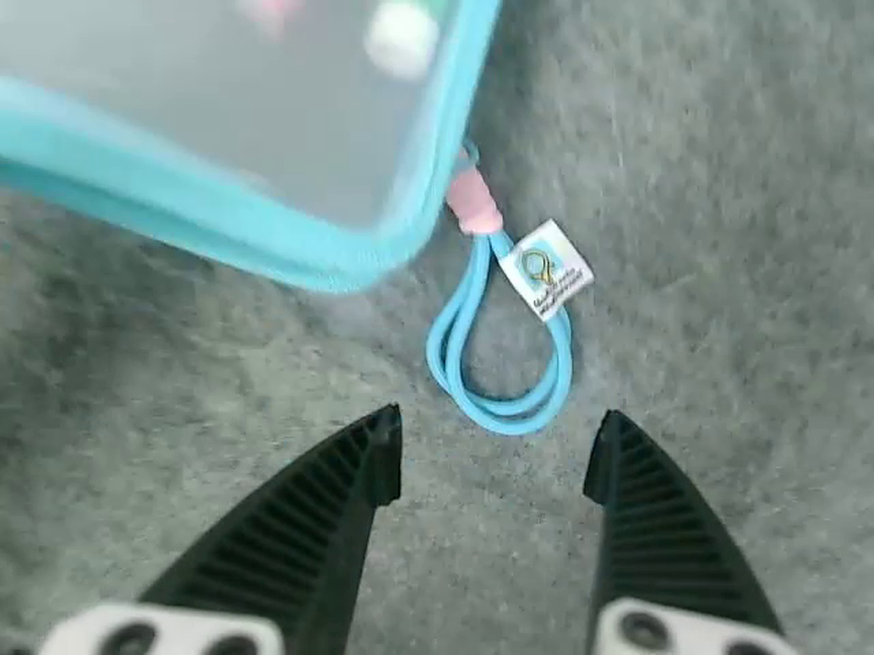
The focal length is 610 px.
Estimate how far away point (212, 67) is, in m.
0.211
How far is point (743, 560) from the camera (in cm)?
8.8
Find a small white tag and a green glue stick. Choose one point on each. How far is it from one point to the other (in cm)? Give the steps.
Small white tag: pixel (544, 266), depth: about 23.9 cm
Green glue stick: pixel (402, 41), depth: about 21.9 cm
Offset across the image: about 9.4 cm
Depth offset = 23.9 - 21.9 = 2.0 cm
Total distance = sqrt(offset across the image^2 + depth offset^2) = sqrt(9.4^2 + 2.0^2) = 9.6 cm
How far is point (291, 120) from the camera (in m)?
0.218
